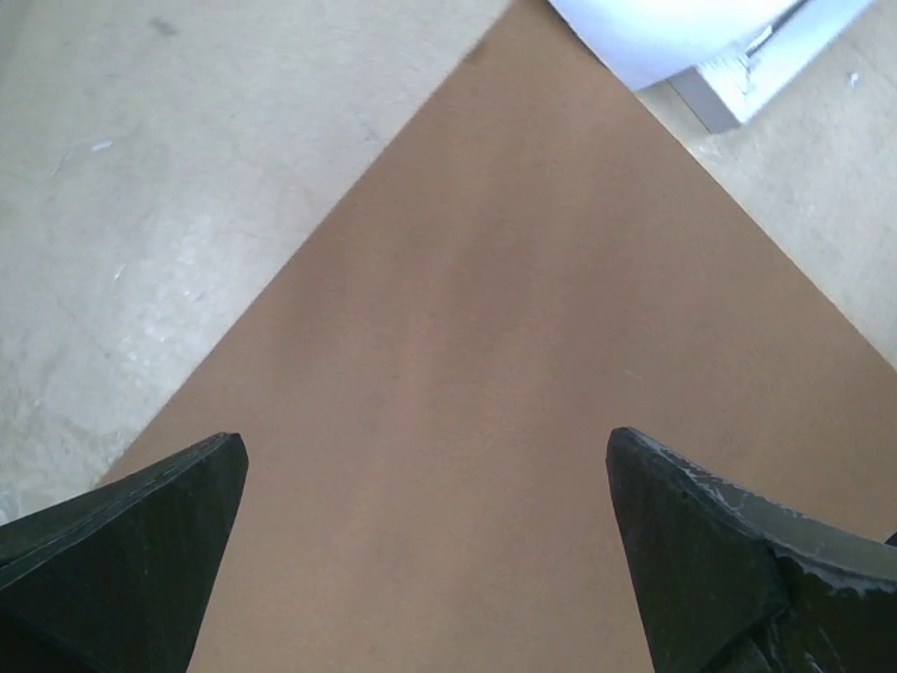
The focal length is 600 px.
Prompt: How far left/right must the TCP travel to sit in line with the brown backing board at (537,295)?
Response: 43 millimetres right.

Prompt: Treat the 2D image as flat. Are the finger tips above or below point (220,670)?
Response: Above.

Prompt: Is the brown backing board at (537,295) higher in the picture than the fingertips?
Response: Yes.

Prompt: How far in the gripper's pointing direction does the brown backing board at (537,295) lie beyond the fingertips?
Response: 113 millimetres.

